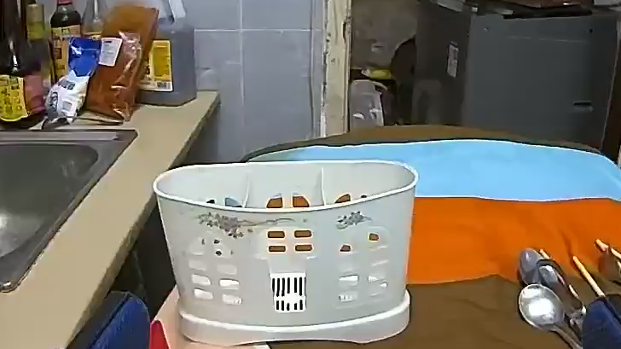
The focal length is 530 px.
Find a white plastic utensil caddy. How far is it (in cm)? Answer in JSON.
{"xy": [278, 247], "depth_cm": 34.4}
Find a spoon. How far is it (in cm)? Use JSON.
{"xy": [538, 305], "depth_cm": 40.7}
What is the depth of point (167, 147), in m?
0.725
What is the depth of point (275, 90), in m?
1.009
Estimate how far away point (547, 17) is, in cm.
137.6
